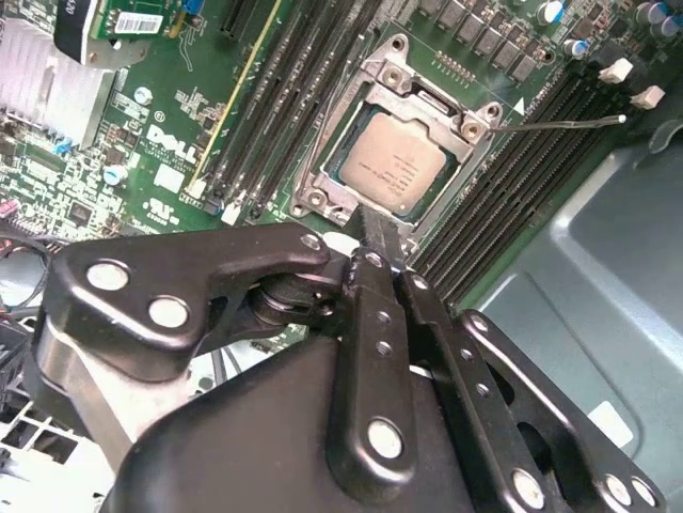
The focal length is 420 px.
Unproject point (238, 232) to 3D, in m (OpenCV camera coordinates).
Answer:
(-0.024, -0.005, 0.100)

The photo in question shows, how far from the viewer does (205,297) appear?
76 millimetres

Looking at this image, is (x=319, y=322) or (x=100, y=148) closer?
(x=319, y=322)

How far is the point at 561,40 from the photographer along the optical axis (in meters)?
0.192

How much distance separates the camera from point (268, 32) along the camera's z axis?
168 millimetres

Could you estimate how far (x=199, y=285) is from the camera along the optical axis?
7.7 cm

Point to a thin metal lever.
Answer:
(565,123)

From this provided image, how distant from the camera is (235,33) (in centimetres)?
18.7

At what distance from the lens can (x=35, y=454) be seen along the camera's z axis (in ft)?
0.709

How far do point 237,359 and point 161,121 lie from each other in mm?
165

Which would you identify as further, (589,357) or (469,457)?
(589,357)

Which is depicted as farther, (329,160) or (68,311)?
(329,160)

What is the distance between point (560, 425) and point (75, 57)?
0.582ft

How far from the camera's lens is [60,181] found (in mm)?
228

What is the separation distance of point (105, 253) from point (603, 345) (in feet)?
0.580

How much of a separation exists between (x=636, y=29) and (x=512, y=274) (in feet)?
0.423

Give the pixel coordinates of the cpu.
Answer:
[397, 169]

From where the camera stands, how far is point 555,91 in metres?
0.199

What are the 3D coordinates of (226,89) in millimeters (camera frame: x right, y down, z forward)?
(-55, -80, 205)
